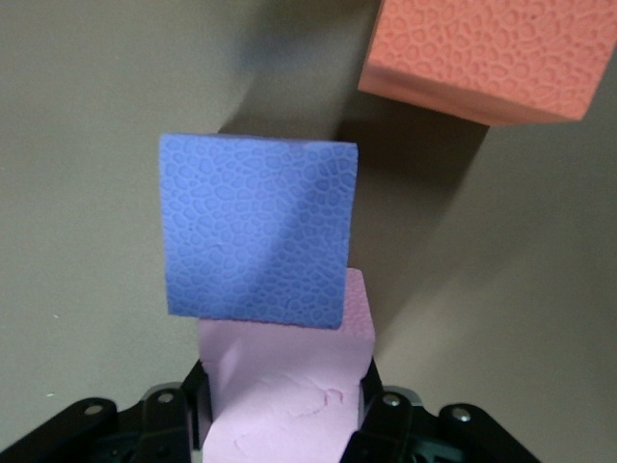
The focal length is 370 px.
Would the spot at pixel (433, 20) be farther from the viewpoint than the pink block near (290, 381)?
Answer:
Nope
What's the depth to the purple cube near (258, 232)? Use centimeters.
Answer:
11.4 centimeters
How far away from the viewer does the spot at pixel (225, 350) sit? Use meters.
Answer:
0.127 meters
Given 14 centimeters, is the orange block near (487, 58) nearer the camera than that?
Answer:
Yep
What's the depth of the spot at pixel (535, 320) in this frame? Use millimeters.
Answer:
184 millimeters
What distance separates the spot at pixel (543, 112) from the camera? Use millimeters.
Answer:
104 millimeters
